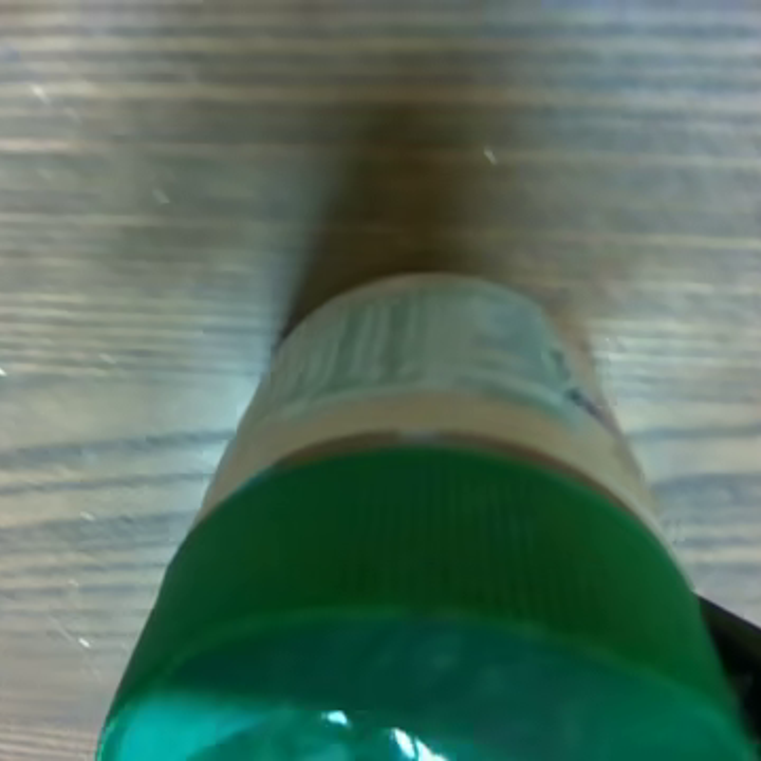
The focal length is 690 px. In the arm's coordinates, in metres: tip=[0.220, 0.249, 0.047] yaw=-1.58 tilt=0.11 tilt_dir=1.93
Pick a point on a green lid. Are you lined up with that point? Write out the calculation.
Green lid: pixel (434, 603)
Spot straight below the gripper: (361, 427)
Offset right in the image: about 0.012 m
Offset up in the image: about 0.031 m, ignoring height (the point only appears below the landing spot because of the viewpoint)
Image right, in the arm's axes = (cos(yaw), sin(yaw)) = (cos(-1.58), sin(-1.58)) = (-0.009, -1.000)
Image up, in the arm's axes = (-sin(yaw), cos(yaw)) = (1.000, -0.009)
Move = offset right * image right + offset up * image up = 0.012 * (-0.009, -1.000) + 0.031 * (1.000, -0.009) = (0.031, -0.012) m
Goal = tip + move = (0.220, 0.249) + (0.031, -0.012) = (0.251, 0.237) m
Distance to move = sqrt(0.031^2 + (-0.012)^2) = 0.033 m
Lined up (within 0.02 m)? 0.033 >= 0.02, so no
